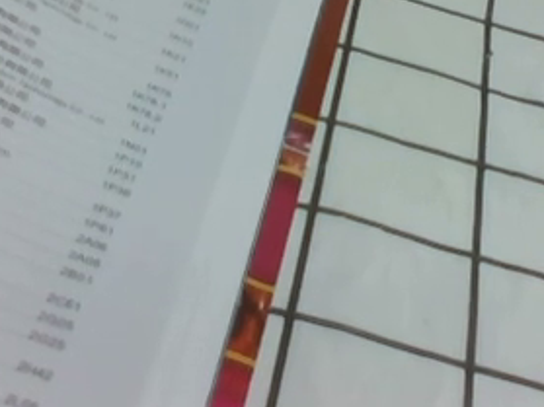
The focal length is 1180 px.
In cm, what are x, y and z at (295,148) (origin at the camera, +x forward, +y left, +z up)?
(34.5, -0.7, 1.6)

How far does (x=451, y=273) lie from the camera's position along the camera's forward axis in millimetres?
333

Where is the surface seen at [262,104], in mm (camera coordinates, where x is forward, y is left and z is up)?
(347, 3, 29)

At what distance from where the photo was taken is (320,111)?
0.369 metres

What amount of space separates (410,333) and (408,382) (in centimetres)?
1.6

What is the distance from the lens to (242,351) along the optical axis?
0.296 meters

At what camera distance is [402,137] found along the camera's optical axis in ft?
1.215

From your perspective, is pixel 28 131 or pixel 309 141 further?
pixel 309 141

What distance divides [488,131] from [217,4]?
97 millimetres

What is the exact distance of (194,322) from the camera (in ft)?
0.939

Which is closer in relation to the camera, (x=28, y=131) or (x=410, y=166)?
(x=28, y=131)

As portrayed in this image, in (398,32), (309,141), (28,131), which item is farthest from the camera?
(398,32)

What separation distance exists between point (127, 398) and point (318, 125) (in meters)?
0.129

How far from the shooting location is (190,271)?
29.5cm

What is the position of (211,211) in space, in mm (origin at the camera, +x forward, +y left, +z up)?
(311, 16, -2)

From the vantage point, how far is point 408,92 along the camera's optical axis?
15.24 inches

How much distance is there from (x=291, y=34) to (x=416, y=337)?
0.114 meters

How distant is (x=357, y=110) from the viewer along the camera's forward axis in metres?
0.374

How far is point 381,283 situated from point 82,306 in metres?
0.086

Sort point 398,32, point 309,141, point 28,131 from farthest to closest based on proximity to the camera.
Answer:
1. point 398,32
2. point 309,141
3. point 28,131

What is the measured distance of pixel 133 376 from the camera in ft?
0.886

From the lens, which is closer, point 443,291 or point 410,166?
point 443,291

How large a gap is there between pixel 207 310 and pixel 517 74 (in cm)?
17.2
